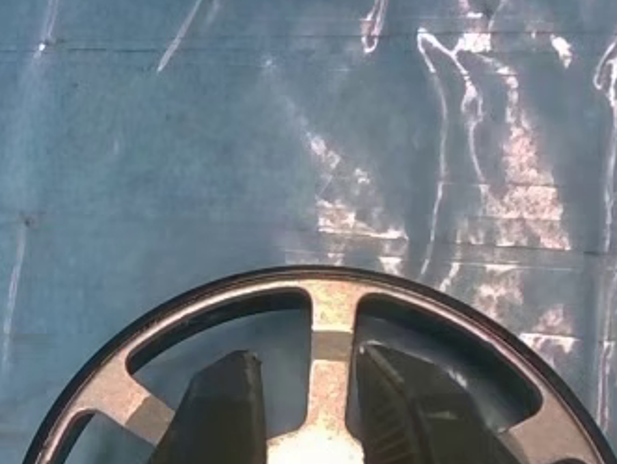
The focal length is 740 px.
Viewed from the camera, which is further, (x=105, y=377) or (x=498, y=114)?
(x=498, y=114)

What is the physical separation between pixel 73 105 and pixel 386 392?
0.302ft

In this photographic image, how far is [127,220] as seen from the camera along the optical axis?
5.38 inches

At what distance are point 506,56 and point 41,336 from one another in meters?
0.098

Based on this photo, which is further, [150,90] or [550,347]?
[150,90]

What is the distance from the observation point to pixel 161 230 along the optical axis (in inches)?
5.32

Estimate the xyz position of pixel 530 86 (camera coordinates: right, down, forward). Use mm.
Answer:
(39, -25, 137)

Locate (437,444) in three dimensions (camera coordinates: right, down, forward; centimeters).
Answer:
(1.3, 2.1, 7.3)

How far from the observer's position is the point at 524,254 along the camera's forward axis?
127 millimetres

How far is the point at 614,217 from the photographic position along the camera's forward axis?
0.127 meters

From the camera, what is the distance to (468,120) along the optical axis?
136 millimetres

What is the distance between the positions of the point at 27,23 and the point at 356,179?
79 mm

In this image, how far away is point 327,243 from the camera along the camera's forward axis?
130 millimetres

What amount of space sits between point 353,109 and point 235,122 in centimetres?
2.2

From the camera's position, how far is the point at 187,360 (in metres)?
0.127

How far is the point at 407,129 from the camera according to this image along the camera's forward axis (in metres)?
0.136

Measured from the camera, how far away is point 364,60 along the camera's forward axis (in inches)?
5.58

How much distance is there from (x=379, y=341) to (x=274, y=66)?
0.189ft

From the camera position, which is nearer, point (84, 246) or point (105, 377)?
point (105, 377)

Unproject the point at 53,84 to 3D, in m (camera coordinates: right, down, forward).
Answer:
(-0.052, -0.030, 0.148)

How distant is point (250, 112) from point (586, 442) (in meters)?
0.081
